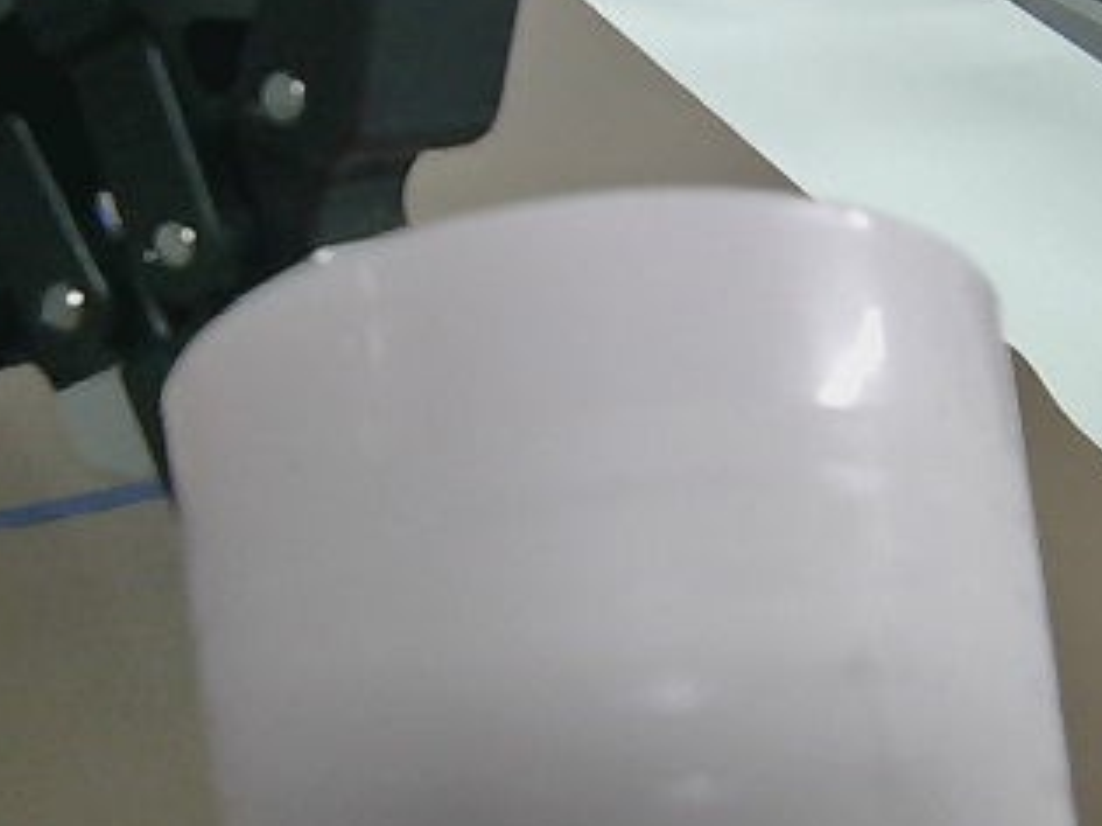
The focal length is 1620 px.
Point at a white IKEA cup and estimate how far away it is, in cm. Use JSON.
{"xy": [620, 582], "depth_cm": 11.8}
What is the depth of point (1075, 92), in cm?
150.1
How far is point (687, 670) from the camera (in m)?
0.12
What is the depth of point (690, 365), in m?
0.12
